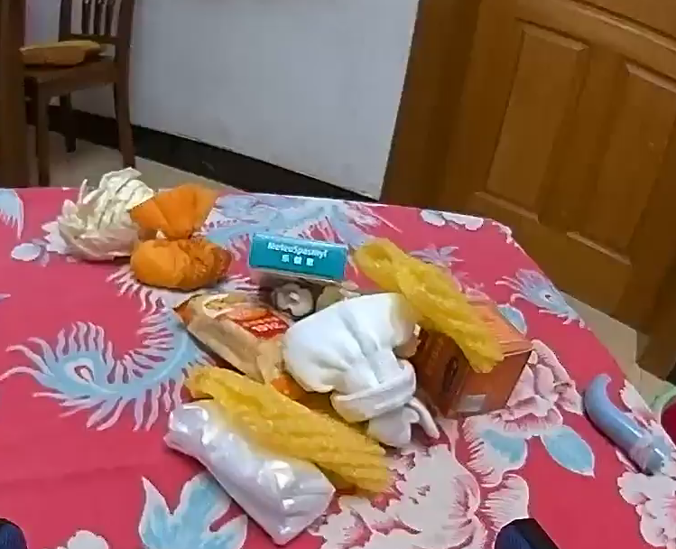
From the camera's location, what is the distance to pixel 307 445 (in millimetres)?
213

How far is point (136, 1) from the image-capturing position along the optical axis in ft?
5.70

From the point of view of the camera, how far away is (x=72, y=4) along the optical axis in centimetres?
173.3

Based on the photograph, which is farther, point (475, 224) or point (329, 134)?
point (329, 134)

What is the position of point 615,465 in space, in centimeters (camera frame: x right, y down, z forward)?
(16.6, 10.4, 28.5)

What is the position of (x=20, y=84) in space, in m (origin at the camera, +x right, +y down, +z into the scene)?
(-0.782, -0.520, 1.203)

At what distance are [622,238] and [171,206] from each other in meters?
1.54

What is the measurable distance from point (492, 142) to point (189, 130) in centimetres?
101.5

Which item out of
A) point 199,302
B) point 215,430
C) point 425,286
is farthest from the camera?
point 199,302

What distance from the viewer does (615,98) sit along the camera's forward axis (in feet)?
4.62

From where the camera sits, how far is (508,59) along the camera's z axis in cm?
151.3

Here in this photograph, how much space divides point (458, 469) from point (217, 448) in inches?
4.86

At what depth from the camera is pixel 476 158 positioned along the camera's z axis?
5.505ft

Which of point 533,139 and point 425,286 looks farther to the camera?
point 533,139

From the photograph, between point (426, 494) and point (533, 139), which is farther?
point (533, 139)

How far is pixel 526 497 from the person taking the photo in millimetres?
252

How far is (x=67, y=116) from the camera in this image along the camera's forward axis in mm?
2014

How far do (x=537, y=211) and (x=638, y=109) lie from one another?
1.509 feet

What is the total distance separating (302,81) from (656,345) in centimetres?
127.6

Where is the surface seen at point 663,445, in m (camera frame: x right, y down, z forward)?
(0.196, 0.091, 0.277)

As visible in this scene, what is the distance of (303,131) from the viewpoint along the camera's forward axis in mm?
1699

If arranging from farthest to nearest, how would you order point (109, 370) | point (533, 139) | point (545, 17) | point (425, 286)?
point (533, 139) > point (545, 17) > point (109, 370) > point (425, 286)

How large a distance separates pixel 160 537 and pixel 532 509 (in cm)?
17.7
